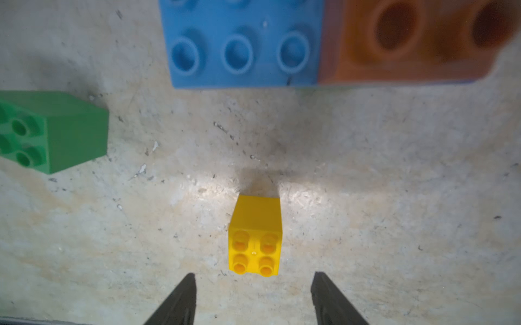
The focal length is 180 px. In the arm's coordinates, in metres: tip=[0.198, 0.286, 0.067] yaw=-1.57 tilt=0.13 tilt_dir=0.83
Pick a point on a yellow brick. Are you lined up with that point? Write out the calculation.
Yellow brick: at (256, 225)
Where the gripper would land: (261, 251)
Gap right in the picture ≈ -0.004 m
Gap up in the picture ≈ 0.013 m
Picture right, in the arm's axes = (cos(yaw), sin(yaw)) = (cos(-1.57), sin(-1.57)) = (0.001, -1.000)
Picture up, in the arm's axes = (-sin(yaw), cos(yaw)) = (1.000, 0.001)
Move = gap right × picture right + gap up × picture up = -0.004 × (0.001, -1.000) + 0.013 × (1.000, 0.001) = (0.013, 0.004) m
Target = tip + move = (0.198, 0.286) + (0.013, 0.004) = (0.211, 0.290) m
Length of the move = √(0.013² + 0.004²) = 0.014 m
Lined up (within 0.02 m)? 0.014 < 0.02, so yes
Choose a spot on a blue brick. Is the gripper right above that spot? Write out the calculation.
Blue brick: at (236, 43)
Where the gripper would land: (261, 251)
Gap right in the picture ≈ -0.007 m
Gap up in the picture ≈ 0.096 m
Picture right, in the arm's axes = (cos(yaw), sin(yaw)) = (cos(-1.57), sin(-1.57)) = (0.001, -1.000)
Picture up, in the arm's axes = (-sin(yaw), cos(yaw)) = (1.000, 0.001)
Move = gap right × picture right + gap up × picture up = -0.007 × (0.001, -1.000) + 0.096 × (1.000, 0.001) = (0.096, 0.007) m
Target = tip + move = (0.198, 0.286) + (0.096, 0.007) = (0.294, 0.293) m
Length of the move = √(0.096² + 0.007²) = 0.096 m
Lined up (within 0.02 m)? 0.096 ≥ 0.02, so no
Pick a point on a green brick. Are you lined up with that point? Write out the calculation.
Green brick: at (53, 126)
Where the gripper would land: (261, 251)
Gap right in the picture ≈ -0.110 m
Gap up in the picture ≈ 0.067 m
Picture right, in the arm's axes = (cos(yaw), sin(yaw)) = (cos(-1.57), sin(-1.57)) = (0.001, -1.000)
Picture up, in the arm's axes = (-sin(yaw), cos(yaw)) = (1.000, 0.001)
Move = gap right × picture right + gap up × picture up = -0.110 × (0.001, -1.000) + 0.067 × (1.000, 0.001) = (0.067, 0.110) m
Target = tip + move = (0.198, 0.286) + (0.067, 0.110) = (0.265, 0.396) m
Length of the move = √(0.067² + 0.110²) = 0.129 m
Lined up (within 0.02 m)? 0.129 ≥ 0.02, so no
